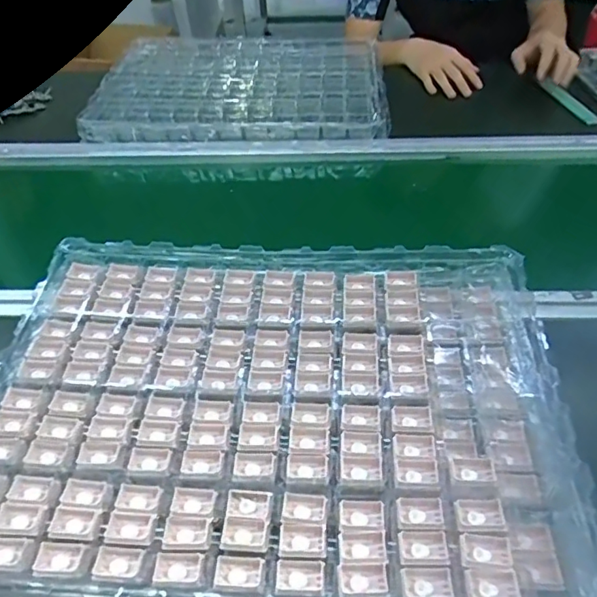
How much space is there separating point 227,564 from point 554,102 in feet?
3.012

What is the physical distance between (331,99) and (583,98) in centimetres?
43.7

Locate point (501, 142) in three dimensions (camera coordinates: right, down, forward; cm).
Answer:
(31.4, -24.1, 80.8)

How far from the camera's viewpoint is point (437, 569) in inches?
14.21

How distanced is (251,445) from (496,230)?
869mm

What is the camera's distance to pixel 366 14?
1185mm

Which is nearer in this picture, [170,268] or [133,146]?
[170,268]

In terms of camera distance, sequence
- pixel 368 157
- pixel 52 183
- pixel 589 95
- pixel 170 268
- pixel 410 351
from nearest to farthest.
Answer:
pixel 410 351 → pixel 170 268 → pixel 368 157 → pixel 589 95 → pixel 52 183

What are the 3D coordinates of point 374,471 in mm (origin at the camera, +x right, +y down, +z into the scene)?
(61, 138, 417)

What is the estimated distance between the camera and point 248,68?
1.011m

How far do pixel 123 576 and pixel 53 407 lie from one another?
0.553 ft

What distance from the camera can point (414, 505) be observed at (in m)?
0.394

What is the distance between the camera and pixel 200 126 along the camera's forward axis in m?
0.858

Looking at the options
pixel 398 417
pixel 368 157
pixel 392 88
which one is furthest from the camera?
pixel 392 88

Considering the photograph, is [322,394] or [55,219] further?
[55,219]

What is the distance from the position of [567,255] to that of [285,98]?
2.274 feet

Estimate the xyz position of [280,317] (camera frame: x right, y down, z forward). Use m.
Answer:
(-0.019, 0.019, 0.538)

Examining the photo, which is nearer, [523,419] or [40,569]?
[40,569]

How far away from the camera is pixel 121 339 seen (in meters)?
0.515

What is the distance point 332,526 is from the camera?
0.382 meters

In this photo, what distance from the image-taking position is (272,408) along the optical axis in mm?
461

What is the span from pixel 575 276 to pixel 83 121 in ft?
3.508

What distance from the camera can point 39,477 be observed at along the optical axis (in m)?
0.419
